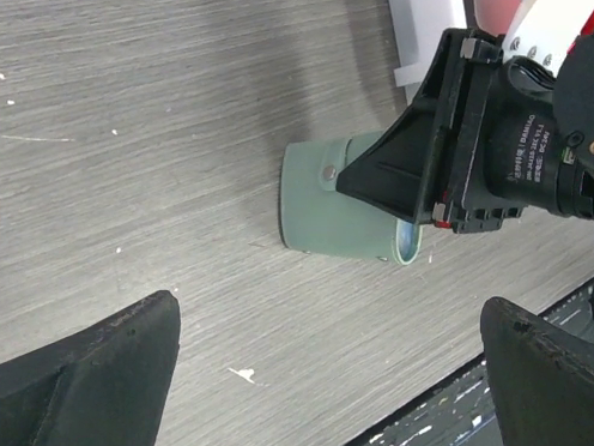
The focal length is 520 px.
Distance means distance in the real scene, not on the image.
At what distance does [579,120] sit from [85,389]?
155 millimetres

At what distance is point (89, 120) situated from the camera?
1.054ft

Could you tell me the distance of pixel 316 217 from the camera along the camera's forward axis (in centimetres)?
35.2

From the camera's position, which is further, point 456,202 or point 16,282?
point 16,282

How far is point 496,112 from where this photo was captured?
0.796 ft

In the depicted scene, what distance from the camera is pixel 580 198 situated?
219 mm

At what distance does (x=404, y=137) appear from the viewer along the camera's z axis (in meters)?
0.287

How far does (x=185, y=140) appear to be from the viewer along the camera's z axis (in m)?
0.349

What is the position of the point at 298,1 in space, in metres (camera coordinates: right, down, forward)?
(0.002, -0.160, 0.381)

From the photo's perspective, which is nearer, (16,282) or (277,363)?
(16,282)

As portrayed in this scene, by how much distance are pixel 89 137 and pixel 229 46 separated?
11.1 centimetres

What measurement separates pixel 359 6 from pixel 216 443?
1.131 feet

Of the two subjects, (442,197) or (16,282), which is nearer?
(442,197)

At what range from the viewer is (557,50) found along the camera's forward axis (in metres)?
0.264

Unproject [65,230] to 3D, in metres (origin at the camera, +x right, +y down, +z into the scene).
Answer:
(-0.137, 0.005, 0.319)

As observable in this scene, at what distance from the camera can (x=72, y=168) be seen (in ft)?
1.045

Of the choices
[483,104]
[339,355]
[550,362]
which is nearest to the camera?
[550,362]

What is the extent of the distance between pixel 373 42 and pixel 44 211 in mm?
268

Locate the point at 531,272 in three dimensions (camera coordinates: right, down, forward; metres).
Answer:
(0.245, 0.052, 0.521)

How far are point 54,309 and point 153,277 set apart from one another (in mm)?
60

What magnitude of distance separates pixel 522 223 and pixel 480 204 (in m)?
0.286

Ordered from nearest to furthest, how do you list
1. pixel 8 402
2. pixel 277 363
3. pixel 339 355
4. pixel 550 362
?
pixel 8 402 → pixel 550 362 → pixel 277 363 → pixel 339 355

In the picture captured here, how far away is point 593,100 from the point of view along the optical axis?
0.513ft
